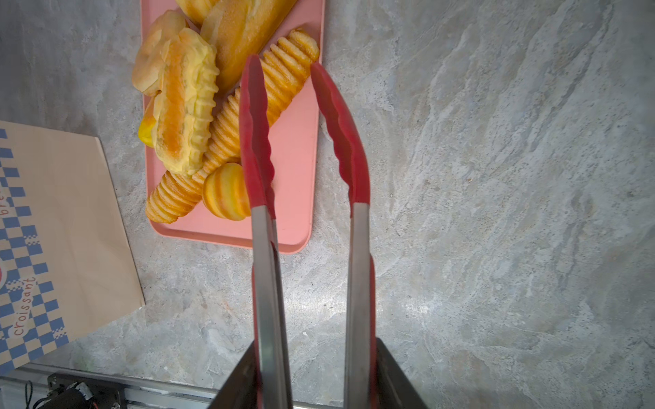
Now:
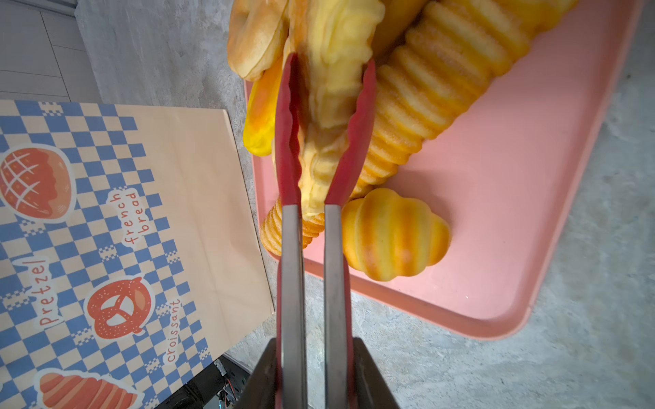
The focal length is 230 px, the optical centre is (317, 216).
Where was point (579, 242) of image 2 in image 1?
[326, 189]
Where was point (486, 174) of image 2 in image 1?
[287, 158]
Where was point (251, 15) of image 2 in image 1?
[150, 57]
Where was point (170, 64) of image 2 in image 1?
[68, 77]
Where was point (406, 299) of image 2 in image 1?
hidden
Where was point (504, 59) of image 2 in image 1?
[278, 101]
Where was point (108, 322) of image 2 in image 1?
out of view
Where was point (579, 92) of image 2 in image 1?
[312, 120]
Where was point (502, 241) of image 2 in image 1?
[299, 194]
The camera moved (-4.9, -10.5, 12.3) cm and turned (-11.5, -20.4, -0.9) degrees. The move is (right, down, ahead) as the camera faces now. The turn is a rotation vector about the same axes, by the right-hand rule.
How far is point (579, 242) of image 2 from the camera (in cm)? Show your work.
Match in image 1: (326, 189)
Lens distortion: small
Corrected for the turn = (326, 189) rotated by (11.5, 20.4, 0.9) degrees = (417, 136)
Parallax in x = 417 − 579 = -162 px
Pixels from centre = 417 − 317 = 100 px
Depth = (focal length × move right − pixels from centre × move ahead) ÷ parallax = (230 × (-4.9) − 100 × 12.3) ÷ (-162) = (-1127 − 1230) ÷ (-162) = -2357 ÷ (-162) = 14.5 cm
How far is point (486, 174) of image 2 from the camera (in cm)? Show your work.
Match in image 1: (287, 158)
Lens distortion: small
Corrected for the turn = (287, 158) rotated by (11.5, 20.4, 0.9) degrees = (373, 104)
Parallax in x = 373 − 486 = -113 px
Pixels from centre = 373 − 317 = 56 px
Depth = (focal length × move right − pixels from centre × move ahead) ÷ parallax = (230 × (-4.9) − 56 × 12.3) ÷ (-113) = (-1127 − 688.8) ÷ (-113) = -1815.8 ÷ (-113) = 16.1 cm
